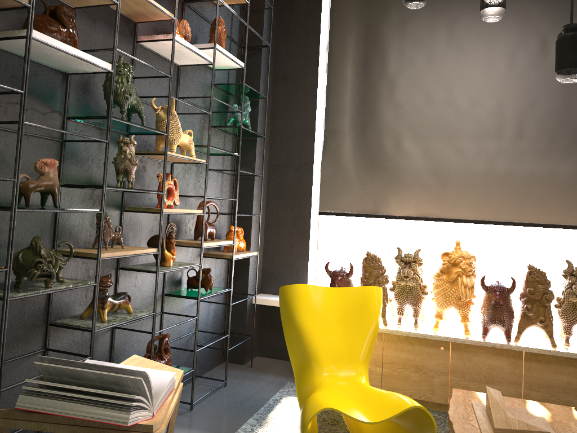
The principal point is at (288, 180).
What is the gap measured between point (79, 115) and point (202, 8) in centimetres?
156

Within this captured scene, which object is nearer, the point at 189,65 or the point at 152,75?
the point at 152,75

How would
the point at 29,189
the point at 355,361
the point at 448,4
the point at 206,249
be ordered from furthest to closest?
the point at 448,4 → the point at 206,249 → the point at 355,361 → the point at 29,189

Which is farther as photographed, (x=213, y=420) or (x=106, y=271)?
(x=213, y=420)

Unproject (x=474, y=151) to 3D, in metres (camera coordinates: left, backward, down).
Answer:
(-1.50, -4.03, -0.23)

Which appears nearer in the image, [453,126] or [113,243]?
[113,243]

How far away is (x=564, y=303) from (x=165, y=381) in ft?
8.49

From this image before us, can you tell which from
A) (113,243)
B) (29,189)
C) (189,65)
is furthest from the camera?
(189,65)

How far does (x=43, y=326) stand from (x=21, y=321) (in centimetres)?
14

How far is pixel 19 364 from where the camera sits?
2260 mm

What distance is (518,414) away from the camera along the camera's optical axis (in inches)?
103

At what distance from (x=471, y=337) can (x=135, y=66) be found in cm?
282

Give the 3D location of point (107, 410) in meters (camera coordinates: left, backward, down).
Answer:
(0.59, -1.62, 0.75)

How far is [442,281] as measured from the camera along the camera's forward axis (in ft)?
11.1

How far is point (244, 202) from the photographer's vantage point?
14.2 feet

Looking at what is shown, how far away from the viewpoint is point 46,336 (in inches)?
94.4

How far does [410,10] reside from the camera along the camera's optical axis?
4269 mm

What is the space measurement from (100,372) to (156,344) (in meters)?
1.42

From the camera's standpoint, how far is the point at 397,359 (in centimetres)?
351

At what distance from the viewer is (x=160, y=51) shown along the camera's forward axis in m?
3.15

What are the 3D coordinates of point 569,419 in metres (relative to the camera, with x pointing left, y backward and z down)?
(-1.49, -2.64, 1.26)

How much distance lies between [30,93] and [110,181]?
694mm

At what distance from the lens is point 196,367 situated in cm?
382
